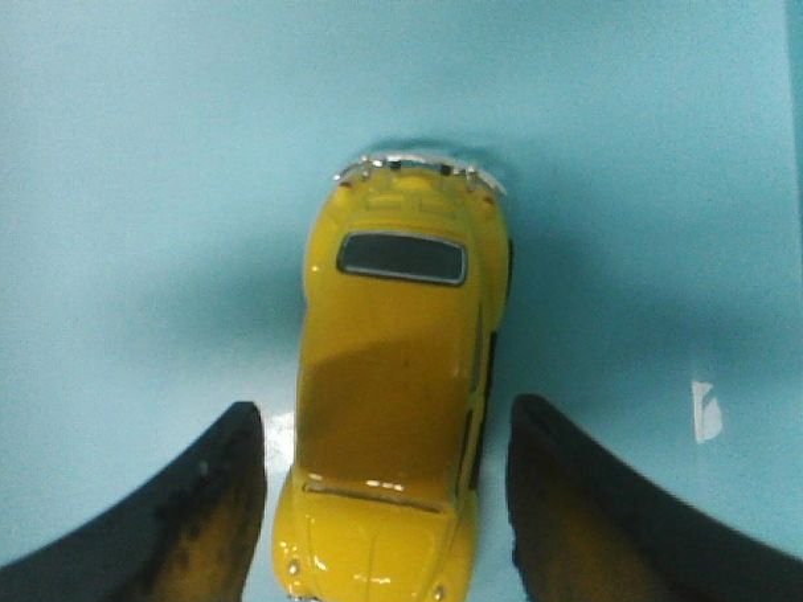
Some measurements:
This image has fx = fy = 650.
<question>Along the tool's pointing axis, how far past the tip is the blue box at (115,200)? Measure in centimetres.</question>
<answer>I'd say 7 cm.</answer>
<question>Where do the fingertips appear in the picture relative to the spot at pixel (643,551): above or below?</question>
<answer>In the picture, the fingertips are above the spot at pixel (643,551).</answer>
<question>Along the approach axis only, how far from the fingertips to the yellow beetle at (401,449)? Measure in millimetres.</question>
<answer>12 mm.</answer>
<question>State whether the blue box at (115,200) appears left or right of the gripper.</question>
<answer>Left, no doubt.</answer>
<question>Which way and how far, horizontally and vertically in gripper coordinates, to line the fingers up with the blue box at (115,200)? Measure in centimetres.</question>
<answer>You'd move 7 cm left and 3 cm up.</answer>
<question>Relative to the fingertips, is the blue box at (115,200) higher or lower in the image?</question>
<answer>The blue box at (115,200) is higher in the image.</answer>
